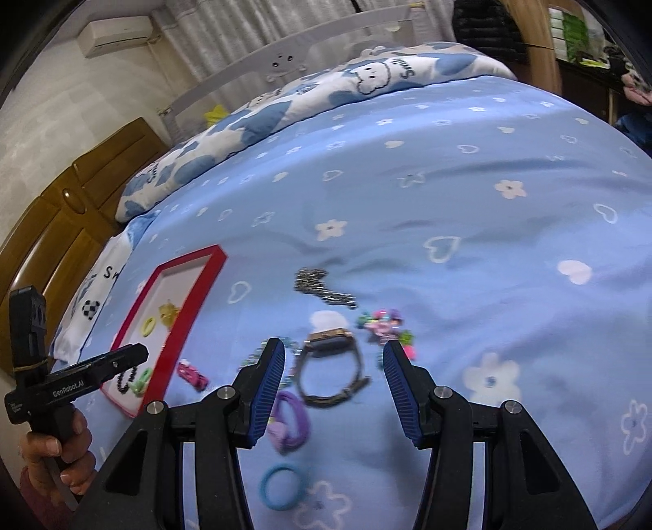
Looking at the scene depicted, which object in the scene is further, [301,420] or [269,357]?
[301,420]

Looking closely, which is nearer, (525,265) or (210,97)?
(525,265)

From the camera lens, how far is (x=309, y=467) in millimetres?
143

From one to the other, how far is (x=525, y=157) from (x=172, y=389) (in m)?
0.590

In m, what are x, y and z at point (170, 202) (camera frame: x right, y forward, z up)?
(-0.645, 0.833, 0.312)

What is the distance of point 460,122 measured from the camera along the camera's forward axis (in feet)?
1.325

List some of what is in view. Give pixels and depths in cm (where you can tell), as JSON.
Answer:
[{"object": "wooden headboard", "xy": [52, 212]}, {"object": "silver chain", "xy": [323, 288]}, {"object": "blue hair tie", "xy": [283, 487]}, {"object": "watch", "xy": [330, 369], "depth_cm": 19.6}, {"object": "red-rimmed tray", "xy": [191, 302], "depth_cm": 30.5}, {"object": "purple scrunchie", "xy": [287, 422], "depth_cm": 16.9}]

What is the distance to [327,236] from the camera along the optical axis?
12.29 inches

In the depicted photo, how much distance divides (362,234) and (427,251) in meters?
0.083

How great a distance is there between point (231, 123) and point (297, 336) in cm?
106.9

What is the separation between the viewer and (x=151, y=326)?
344 millimetres

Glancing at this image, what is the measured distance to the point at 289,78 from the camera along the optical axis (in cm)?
114.7

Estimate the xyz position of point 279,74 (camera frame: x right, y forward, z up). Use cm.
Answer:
(-30.7, 112.1, 124.0)

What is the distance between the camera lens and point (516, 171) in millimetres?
258

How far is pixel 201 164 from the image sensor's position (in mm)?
870

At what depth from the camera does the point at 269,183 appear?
1.646ft

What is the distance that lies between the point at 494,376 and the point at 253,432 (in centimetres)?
14.9

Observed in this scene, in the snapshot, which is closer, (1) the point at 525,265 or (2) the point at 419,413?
(2) the point at 419,413
